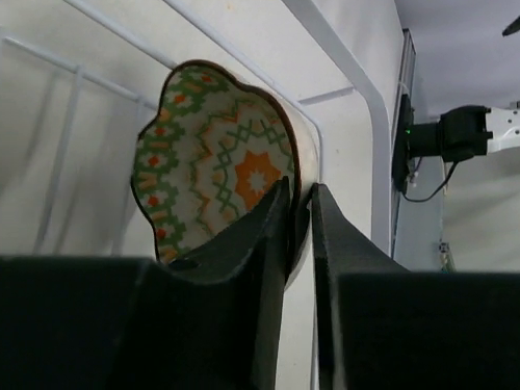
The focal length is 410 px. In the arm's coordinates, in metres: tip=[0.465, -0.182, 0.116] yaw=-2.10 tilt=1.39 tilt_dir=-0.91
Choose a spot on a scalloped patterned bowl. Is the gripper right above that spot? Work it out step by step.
Scalloped patterned bowl: at (222, 139)
Where the gripper would land: (143, 201)
Gap right in the image ~ 0.005 m
Gap up in the image ~ 0.026 m
Image right, in the arm's axes = (cos(yaw), sin(yaw)) = (cos(-2.10), sin(-2.10)) = (-0.505, -0.863)
Image up, in the arm's axes = (-sin(yaw), cos(yaw)) = (0.863, -0.505)
Move = gap right * image right + gap up * image up = 0.005 * (-0.505, -0.863) + 0.026 * (0.863, -0.505) = (0.020, -0.017) m
New position = tip + move = (0.465, -0.182) + (0.020, -0.017) = (0.485, -0.199) m
Distance to move = sqrt(0.020**2 + (-0.017)**2) = 0.026 m
Lined up (within 0.02 m)? 0.026 >= 0.02, so no
